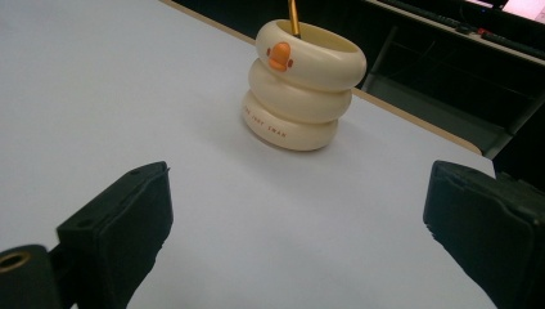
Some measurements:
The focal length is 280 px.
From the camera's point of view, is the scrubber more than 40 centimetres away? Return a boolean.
No scrubber visible.
